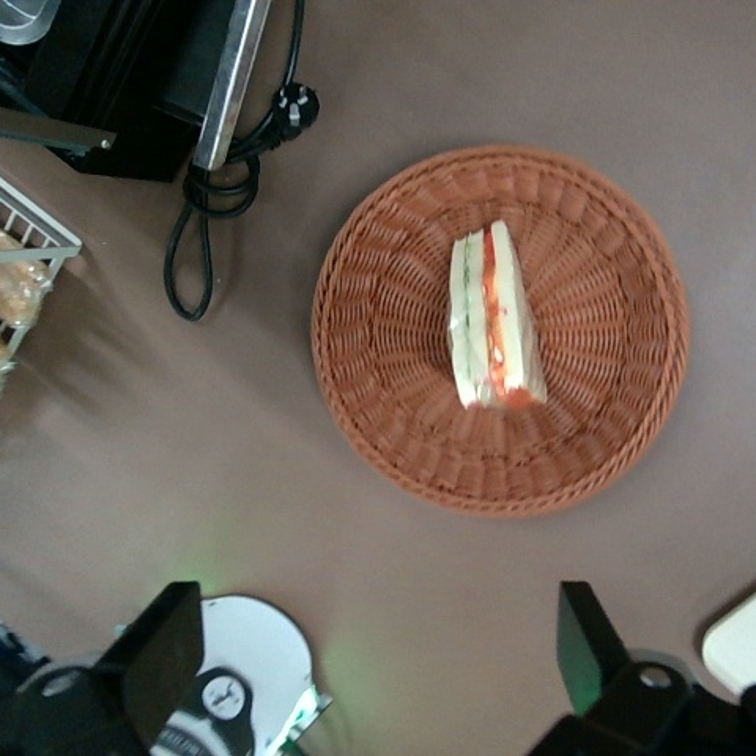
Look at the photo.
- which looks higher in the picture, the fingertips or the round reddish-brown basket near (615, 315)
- The round reddish-brown basket near (615, 315)
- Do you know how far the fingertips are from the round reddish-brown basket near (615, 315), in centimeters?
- 38.4 centimeters
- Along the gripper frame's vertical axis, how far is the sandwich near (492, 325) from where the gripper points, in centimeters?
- Up 5.0 centimeters
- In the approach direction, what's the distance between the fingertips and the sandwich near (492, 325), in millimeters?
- 279 millimeters
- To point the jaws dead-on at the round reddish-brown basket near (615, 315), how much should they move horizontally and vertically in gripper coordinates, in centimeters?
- Right 15.3 centimeters and up 5.3 centimeters
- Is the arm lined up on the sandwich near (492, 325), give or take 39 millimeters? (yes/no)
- No
